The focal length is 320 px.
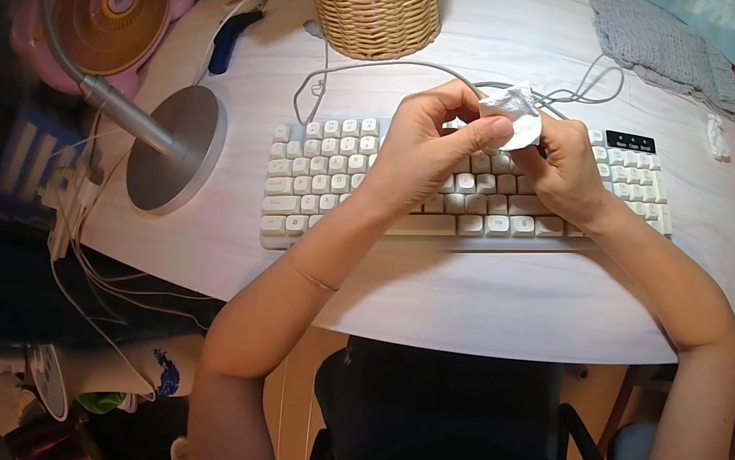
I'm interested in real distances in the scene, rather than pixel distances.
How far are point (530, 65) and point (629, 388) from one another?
1212 millimetres

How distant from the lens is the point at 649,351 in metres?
0.216

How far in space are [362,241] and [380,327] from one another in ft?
0.309

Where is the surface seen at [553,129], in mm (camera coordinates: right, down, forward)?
(123, -70, 185)

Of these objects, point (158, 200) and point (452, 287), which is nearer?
point (452, 287)

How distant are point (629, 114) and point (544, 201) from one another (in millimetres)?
225

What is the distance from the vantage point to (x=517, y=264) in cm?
26.1

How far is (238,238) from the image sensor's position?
0.321 metres

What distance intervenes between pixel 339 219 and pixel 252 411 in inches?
7.25

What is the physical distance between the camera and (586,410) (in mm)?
754

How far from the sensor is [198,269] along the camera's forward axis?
32.3cm

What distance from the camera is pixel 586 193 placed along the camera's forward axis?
0.650 ft

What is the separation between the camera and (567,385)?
2.354 ft

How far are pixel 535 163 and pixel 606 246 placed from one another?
3.92 inches

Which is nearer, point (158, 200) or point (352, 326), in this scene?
point (352, 326)

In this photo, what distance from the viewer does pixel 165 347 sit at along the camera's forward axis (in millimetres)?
746

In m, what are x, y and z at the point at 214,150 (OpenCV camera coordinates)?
(-0.185, -0.093, 0.343)

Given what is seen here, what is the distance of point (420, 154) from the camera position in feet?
0.645

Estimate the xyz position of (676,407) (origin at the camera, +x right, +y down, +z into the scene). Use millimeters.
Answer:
(261, 159, 148)

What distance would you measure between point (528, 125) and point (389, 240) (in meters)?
0.152
